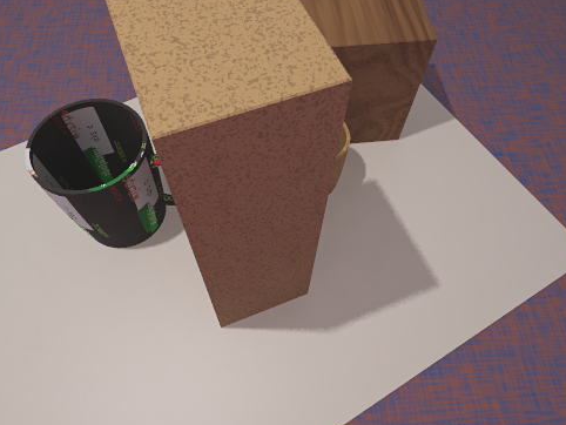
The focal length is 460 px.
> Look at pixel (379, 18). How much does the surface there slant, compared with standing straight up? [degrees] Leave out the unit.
90
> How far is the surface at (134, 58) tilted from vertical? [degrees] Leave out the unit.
89
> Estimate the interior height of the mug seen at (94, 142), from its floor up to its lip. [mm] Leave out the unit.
104
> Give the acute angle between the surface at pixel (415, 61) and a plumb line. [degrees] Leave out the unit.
0
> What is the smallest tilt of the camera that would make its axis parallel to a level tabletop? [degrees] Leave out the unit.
62
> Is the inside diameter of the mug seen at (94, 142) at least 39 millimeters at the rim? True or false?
true
